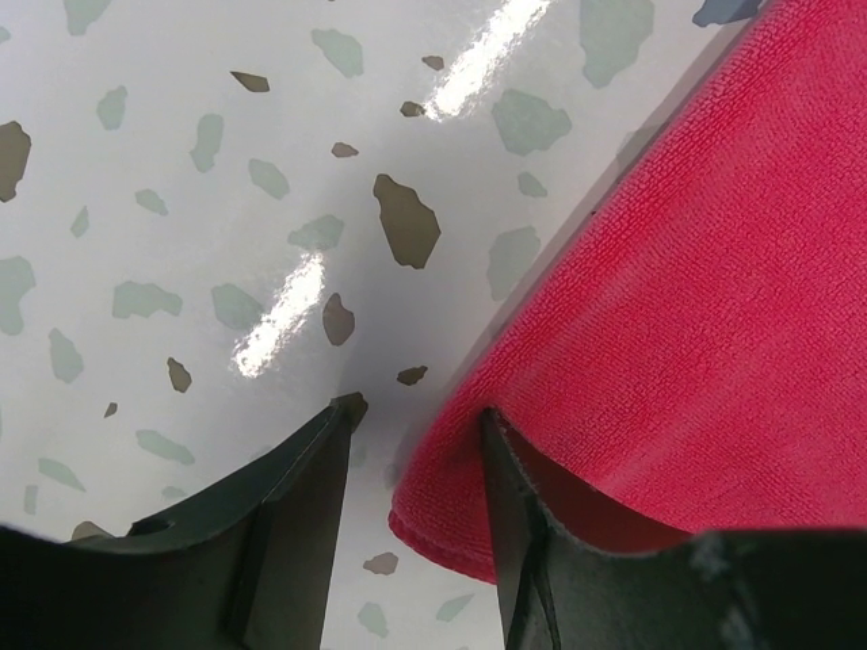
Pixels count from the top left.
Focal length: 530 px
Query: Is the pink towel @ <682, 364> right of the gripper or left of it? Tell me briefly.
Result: Measured against the claw, the pink towel @ <682, 364> lies right.
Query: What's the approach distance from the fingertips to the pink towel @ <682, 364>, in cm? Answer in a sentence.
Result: Counting only the direction the gripper points, the pink towel @ <682, 364> is ahead of the jaw tips by 0.8cm.
